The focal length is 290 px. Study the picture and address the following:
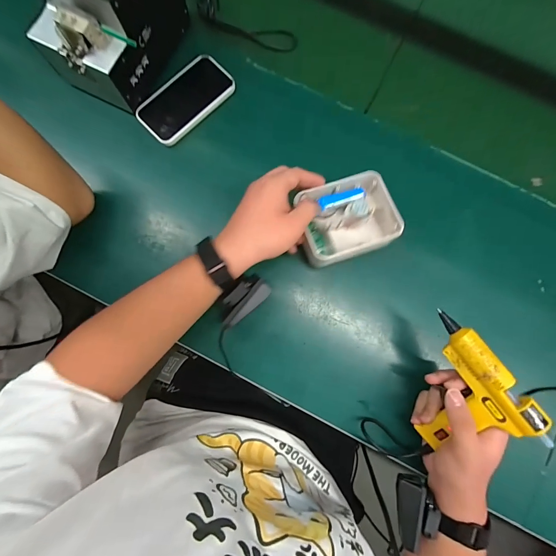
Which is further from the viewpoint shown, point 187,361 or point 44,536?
point 187,361

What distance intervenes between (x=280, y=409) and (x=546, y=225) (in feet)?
1.71

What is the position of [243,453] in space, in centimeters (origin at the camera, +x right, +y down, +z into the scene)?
(-4.6, 23.5, 39.2)

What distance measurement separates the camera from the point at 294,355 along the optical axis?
417 millimetres

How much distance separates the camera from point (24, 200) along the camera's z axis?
12.49 inches

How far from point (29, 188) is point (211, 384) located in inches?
15.62

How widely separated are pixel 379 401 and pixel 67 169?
1.659 ft

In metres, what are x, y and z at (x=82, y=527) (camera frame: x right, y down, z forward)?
(-0.129, 0.165, 0.193)

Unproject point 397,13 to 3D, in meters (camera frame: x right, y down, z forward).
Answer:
(0.208, -0.459, 0.506)

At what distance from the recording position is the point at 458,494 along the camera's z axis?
0.32 meters

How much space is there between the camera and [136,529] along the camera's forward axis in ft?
0.67

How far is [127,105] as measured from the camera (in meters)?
0.42

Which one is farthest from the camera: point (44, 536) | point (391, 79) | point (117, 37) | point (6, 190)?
point (391, 79)

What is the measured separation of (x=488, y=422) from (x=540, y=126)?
0.49 m

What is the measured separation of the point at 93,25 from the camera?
36.5 cm

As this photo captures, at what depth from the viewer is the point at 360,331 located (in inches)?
16.25

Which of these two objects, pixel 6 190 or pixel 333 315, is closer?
pixel 6 190

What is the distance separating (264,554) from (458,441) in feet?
0.71

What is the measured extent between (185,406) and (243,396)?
10.7 cm

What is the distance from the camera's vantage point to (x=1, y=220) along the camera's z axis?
30.3 cm

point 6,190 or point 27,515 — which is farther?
point 6,190

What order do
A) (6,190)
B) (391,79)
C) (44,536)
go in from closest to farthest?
(44,536)
(6,190)
(391,79)

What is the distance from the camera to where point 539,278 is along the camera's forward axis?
428 millimetres
